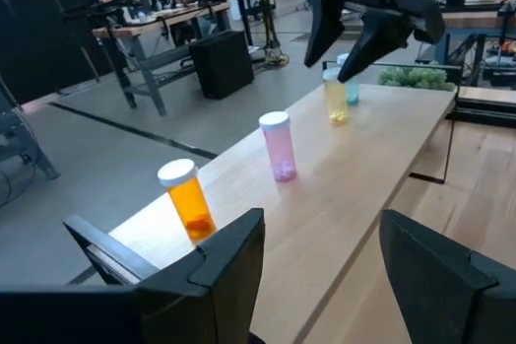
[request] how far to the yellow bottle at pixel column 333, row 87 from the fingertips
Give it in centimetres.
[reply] about 26.3 cm
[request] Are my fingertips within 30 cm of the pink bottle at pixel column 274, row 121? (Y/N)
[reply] Y
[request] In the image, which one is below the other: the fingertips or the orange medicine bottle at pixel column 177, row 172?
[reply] the fingertips
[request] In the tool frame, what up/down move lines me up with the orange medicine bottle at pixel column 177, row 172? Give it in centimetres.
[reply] down 2.3 cm
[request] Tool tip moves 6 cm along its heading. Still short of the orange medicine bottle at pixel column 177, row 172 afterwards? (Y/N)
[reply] Y
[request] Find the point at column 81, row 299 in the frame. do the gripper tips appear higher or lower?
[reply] higher
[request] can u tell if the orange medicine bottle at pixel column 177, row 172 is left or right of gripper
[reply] left
